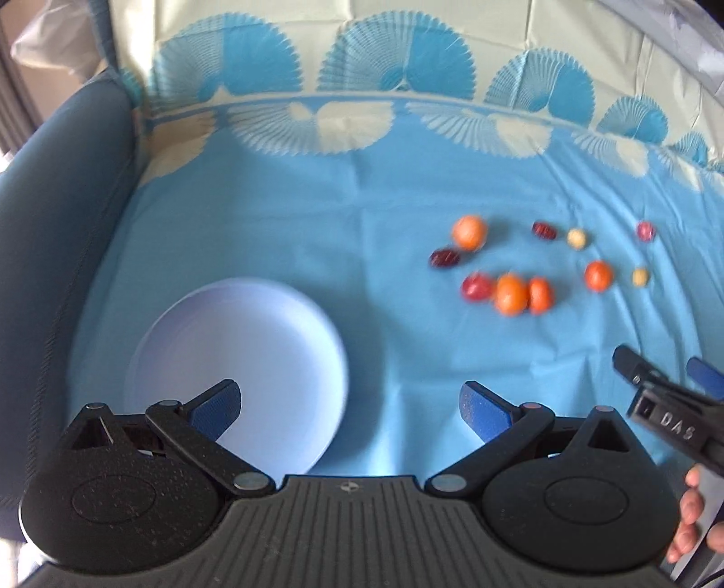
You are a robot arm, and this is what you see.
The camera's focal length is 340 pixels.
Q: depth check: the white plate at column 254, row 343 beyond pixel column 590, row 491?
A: yep
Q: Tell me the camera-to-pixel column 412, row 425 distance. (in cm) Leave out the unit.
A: 25.9
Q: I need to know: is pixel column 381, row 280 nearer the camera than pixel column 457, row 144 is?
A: yep
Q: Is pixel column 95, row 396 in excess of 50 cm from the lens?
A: nope
